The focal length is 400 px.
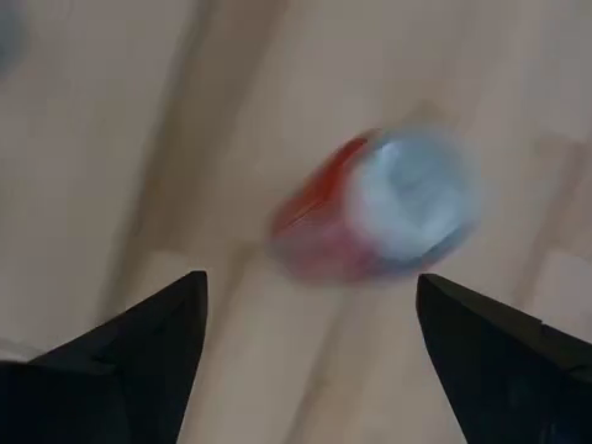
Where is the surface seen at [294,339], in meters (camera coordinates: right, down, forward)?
(-0.002, 0.083, 0.281)

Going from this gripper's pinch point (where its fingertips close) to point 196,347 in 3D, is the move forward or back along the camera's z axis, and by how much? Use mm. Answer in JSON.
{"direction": "back", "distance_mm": 18}

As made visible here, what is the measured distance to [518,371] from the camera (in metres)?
0.07

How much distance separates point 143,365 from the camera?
63 mm

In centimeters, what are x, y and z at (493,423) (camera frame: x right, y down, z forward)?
(3.8, 3.9, 7.8)

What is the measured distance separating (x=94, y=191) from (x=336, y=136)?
158 millimetres

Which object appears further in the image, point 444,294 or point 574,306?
point 574,306

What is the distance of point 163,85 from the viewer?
0.713 ft

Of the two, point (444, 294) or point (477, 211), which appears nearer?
point (444, 294)

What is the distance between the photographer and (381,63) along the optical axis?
282mm

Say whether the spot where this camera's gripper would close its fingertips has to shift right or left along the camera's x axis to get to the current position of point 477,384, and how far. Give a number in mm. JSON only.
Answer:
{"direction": "right", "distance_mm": 30}

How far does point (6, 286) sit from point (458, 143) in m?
0.30

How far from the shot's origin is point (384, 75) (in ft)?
0.93

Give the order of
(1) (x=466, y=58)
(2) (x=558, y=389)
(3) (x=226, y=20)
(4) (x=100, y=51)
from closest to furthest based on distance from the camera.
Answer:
(2) (x=558, y=389) → (4) (x=100, y=51) → (3) (x=226, y=20) → (1) (x=466, y=58)

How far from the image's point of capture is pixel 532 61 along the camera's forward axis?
0.30 meters

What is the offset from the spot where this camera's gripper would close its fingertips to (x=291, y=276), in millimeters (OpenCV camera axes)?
(-11, 18, 170)

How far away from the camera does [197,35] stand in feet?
0.86

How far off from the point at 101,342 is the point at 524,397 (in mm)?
72

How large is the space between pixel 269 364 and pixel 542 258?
22.0 centimetres

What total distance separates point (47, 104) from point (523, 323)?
0.23 metres

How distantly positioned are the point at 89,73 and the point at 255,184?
0.12 meters

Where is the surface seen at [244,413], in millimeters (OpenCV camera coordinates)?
(-36, 135, 278)

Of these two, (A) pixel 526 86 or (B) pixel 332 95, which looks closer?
(B) pixel 332 95

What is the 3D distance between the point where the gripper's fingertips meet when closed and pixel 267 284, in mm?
171

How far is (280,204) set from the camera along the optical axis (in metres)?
0.28

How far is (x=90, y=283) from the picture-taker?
8.46 inches

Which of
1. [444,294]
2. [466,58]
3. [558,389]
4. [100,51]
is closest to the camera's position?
[558,389]
